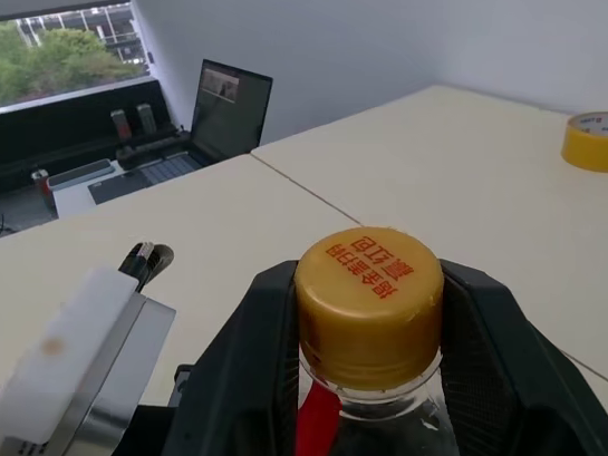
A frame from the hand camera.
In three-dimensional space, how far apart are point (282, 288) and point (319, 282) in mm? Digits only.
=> 7
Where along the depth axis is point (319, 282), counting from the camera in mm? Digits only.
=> 83
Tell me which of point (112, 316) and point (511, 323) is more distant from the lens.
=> point (112, 316)
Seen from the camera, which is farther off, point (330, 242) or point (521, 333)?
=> point (330, 242)
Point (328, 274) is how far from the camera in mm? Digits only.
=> 85
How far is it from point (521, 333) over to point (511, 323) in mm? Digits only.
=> 2
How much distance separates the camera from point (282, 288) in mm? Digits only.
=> 80
